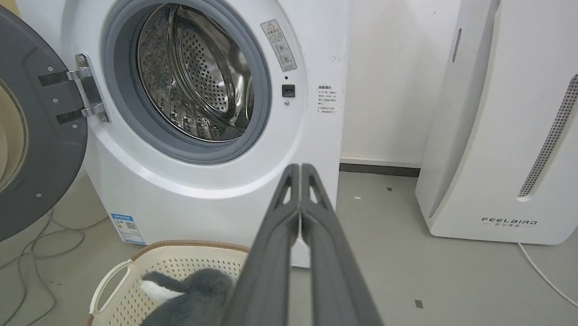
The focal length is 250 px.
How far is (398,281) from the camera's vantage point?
0.635 metres

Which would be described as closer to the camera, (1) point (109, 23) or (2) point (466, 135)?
(1) point (109, 23)

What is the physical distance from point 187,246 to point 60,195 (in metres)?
0.278

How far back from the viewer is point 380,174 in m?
1.043

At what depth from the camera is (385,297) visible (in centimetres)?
60.0

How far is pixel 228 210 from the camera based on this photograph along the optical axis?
22.97 inches

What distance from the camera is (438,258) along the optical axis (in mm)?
684

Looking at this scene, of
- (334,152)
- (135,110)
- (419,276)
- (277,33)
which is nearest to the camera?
(277,33)

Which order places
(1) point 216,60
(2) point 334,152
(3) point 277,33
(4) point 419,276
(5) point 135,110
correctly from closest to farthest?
(3) point 277,33 < (2) point 334,152 < (5) point 135,110 < (4) point 419,276 < (1) point 216,60

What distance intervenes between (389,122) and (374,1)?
1.325 ft

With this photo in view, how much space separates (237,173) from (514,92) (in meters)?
0.599

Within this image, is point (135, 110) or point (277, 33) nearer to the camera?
point (277, 33)

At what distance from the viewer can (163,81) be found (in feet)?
2.485

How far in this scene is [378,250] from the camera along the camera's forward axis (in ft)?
2.370

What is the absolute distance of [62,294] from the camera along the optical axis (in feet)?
2.093

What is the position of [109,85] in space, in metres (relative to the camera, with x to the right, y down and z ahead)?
(-0.359, -0.155, 0.496)

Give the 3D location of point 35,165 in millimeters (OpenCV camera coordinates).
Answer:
(-474, 4, 459)

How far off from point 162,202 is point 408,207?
2.542 feet

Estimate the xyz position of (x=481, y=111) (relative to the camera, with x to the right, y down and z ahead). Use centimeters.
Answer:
(41.6, -11.2, 51.6)

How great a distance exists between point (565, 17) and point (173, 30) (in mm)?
947

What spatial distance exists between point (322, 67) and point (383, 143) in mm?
659

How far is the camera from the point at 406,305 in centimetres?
58.0

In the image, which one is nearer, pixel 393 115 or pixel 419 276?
pixel 419 276
